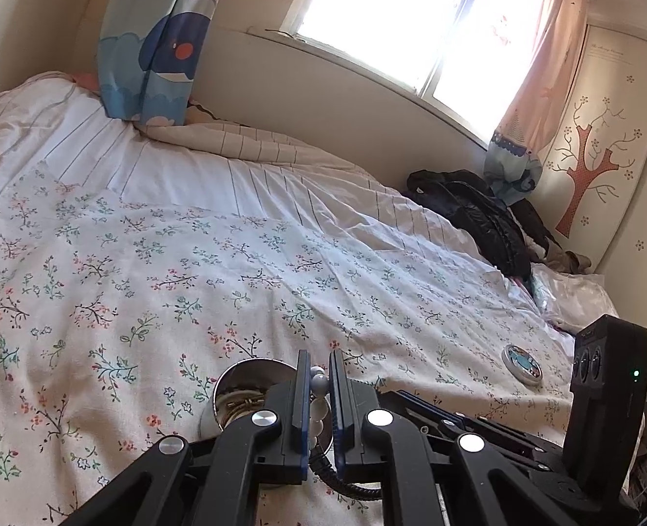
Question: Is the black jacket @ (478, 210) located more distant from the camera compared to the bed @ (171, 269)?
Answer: Yes.

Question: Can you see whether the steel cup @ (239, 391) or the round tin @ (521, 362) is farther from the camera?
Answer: The round tin.

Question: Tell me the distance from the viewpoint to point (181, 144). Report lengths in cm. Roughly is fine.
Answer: 73 cm.

